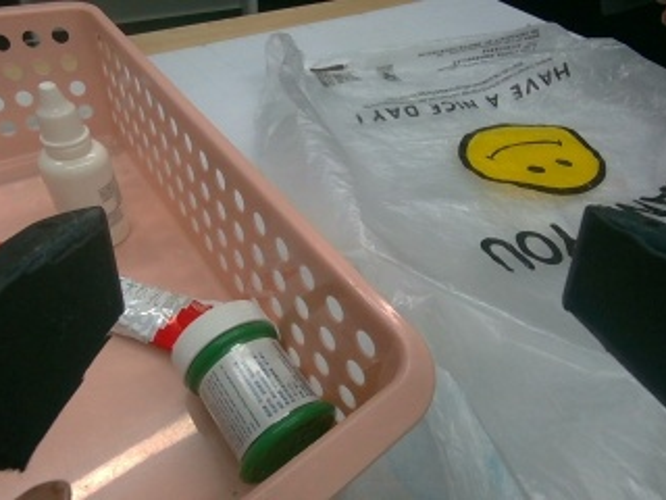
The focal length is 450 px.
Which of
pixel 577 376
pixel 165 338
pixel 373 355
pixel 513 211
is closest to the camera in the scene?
pixel 373 355

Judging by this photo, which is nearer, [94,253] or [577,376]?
[94,253]

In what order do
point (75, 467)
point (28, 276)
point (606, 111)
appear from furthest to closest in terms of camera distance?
point (606, 111) → point (75, 467) → point (28, 276)

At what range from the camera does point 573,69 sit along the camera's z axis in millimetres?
449

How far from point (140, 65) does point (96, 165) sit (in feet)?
0.171

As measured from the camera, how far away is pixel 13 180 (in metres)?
0.265

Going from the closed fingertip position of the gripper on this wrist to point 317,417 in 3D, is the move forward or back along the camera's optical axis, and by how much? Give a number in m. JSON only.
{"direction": "forward", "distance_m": 0.045}

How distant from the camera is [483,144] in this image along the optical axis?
344mm

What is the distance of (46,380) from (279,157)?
0.856 feet

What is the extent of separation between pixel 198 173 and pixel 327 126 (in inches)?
6.50

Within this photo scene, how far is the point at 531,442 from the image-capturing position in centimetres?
19.1

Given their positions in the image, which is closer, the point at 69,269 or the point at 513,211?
the point at 69,269

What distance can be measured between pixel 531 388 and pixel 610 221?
157 millimetres

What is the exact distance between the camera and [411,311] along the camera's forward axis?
0.232m

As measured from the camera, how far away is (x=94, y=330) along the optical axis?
0.076 meters

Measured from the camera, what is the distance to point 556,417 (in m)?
0.200

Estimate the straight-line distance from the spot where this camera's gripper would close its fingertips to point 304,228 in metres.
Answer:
0.039

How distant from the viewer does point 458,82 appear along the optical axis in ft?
1.338

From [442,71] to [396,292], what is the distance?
0.877 ft

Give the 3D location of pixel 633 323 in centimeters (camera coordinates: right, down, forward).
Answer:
(4.8, 1.2, 7.3)

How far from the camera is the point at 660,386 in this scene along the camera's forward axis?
70 mm

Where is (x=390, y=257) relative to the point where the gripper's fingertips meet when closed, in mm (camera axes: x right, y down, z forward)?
(30, 9, 149)

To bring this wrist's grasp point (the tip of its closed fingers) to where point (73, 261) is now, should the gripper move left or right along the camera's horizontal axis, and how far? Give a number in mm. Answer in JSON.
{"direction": "left", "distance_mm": 43}

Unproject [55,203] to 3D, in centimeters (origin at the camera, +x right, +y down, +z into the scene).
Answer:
(-13.4, -2.3, 21.3)

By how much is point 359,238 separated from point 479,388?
0.344 feet

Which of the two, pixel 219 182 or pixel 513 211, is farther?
pixel 513 211

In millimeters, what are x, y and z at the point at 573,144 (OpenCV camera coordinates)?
(188, -82, 357)
